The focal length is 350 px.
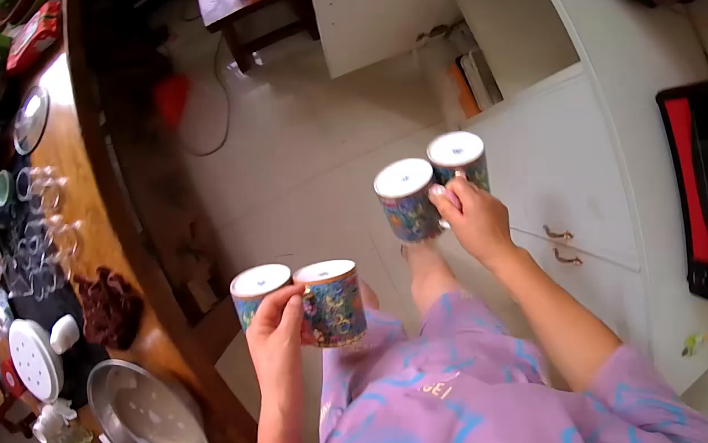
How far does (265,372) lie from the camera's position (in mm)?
334

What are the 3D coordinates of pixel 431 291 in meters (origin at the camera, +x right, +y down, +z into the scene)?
(0.171, 0.154, 0.740)

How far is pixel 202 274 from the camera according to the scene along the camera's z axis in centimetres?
94.9

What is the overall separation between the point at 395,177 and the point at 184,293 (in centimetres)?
63.1

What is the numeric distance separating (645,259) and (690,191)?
0.14m

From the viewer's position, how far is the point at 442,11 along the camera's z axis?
0.83 metres

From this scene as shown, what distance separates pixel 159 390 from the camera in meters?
0.51

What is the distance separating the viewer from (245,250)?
123.3cm

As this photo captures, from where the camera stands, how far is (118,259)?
520 mm

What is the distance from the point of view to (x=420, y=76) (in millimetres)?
1187

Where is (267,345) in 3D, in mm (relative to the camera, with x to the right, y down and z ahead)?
(-96, 130, 345)

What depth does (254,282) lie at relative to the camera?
1.507 feet

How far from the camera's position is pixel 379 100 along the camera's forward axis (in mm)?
1202

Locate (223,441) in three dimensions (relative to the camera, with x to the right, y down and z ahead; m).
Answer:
(-0.277, 0.419, 0.547)

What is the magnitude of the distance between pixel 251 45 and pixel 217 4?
0.969 feet
